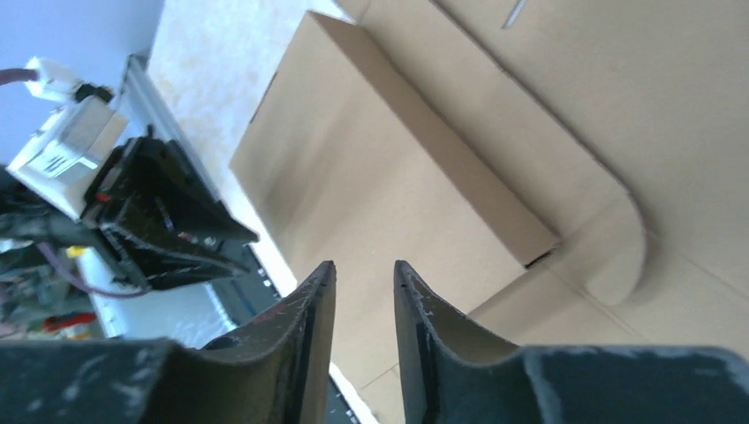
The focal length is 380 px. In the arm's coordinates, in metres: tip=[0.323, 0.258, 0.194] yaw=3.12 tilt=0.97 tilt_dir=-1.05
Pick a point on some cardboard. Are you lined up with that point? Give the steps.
Cardboard: pixel (373, 192)
Going straight down, the gripper lands at: (474, 236)
Gap right in the image ≈ -0.080 m
Gap up in the image ≈ 0.026 m
Image right, in the arm's axes = (cos(yaw), sin(yaw)) = (cos(3.12), sin(3.12)) = (-1.000, 0.022)
Image up, in the arm's axes = (-sin(yaw), cos(yaw)) = (-0.022, -1.000)
Move = gap right × image right + gap up × image up = -0.080 × (-1.000, 0.022) + 0.026 × (-0.022, -1.000) = (0.079, -0.028) m
Target = tip + move = (0.323, 0.258) + (0.079, -0.028) = (0.402, 0.230) m
Length of the move = √(0.079² + (-0.028)²) = 0.084 m
Lined up (within 0.02 m)? 0.084 ≥ 0.02, so no
